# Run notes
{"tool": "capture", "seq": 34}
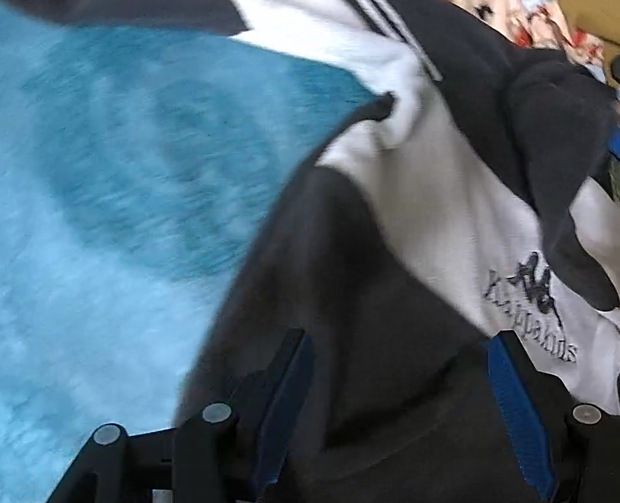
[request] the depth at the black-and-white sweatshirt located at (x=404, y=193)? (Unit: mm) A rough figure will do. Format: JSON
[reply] {"estimate_mm": 208}
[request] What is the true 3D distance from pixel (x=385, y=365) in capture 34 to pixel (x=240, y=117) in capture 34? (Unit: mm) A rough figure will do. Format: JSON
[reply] {"estimate_mm": 139}
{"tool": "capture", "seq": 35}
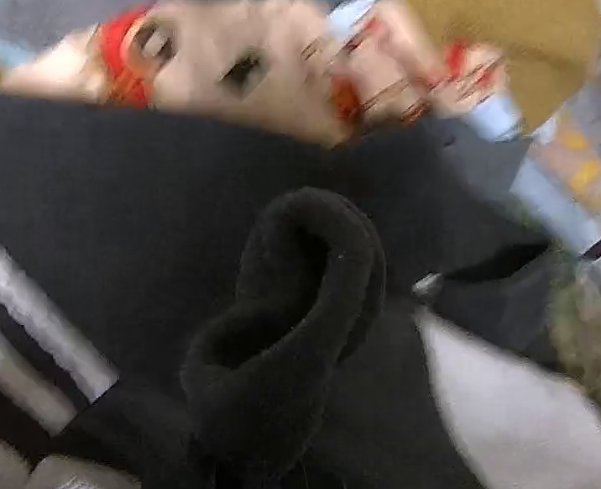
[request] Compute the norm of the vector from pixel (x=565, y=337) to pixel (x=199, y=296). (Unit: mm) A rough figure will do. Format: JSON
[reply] {"estimate_mm": 390}
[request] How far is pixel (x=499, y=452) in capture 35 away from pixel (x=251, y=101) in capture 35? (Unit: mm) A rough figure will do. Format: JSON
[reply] {"estimate_mm": 218}
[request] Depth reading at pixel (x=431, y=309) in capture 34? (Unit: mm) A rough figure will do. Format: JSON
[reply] {"estimate_mm": 199}
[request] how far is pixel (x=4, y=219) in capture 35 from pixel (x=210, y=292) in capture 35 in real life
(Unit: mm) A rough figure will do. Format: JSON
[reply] {"estimate_mm": 76}
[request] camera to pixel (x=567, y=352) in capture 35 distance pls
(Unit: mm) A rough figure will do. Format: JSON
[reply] {"estimate_mm": 428}
